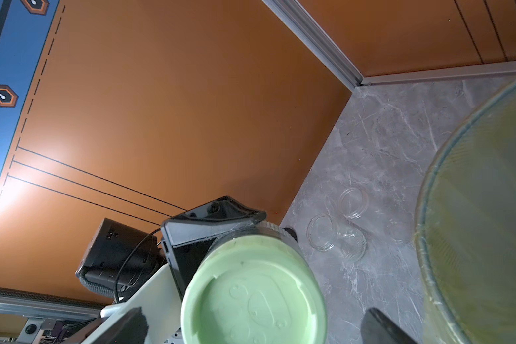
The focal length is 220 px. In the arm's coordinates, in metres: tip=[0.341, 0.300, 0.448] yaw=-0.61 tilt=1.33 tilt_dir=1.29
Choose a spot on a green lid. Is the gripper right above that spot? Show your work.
Green lid: pixel (254, 320)
Going straight down, the gripper lands at: (316, 333)
Gap right in the image ≈ -0.023 m
Gap up in the image ≈ 0.006 m
Image right, in the arm's axes = (cos(yaw), sin(yaw)) = (cos(-0.61), sin(-0.61)) = (0.820, -0.573)
Image up, in the arm's axes = (-sin(yaw), cos(yaw)) = (0.573, 0.820)
Move = gap right · image right + gap up · image up = -0.023 · (0.820, -0.573) + 0.006 · (0.573, 0.820) = (-0.015, 0.018) m
New position = tip + move = (0.341, 0.300) + (-0.015, 0.018) = (0.326, 0.318) m
Length of the move = √((-0.015)² + 0.018²) = 0.023 m
Lined up (within 0.02 m)? 0.023 ≥ 0.02, so no
